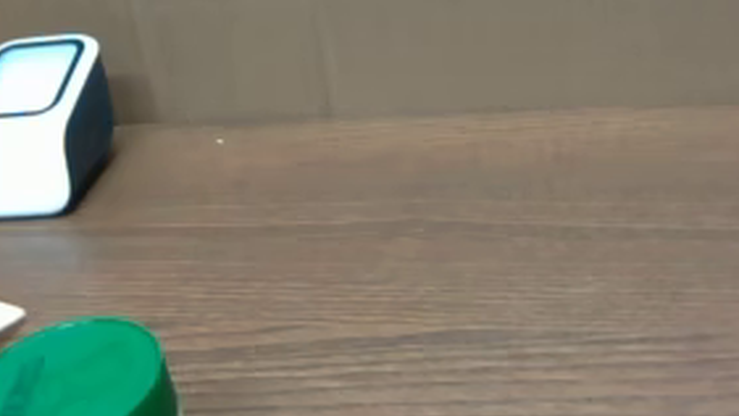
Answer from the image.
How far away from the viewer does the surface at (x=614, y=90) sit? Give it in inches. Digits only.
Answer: 24.0
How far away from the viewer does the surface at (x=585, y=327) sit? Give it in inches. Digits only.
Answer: 16.0
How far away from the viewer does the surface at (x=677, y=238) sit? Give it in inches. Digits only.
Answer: 18.2
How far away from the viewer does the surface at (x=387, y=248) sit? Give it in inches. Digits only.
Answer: 19.1
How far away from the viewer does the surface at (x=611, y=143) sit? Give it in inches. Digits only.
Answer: 22.3
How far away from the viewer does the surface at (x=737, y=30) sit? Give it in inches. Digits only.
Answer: 22.5
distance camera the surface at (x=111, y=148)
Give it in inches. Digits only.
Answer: 25.6
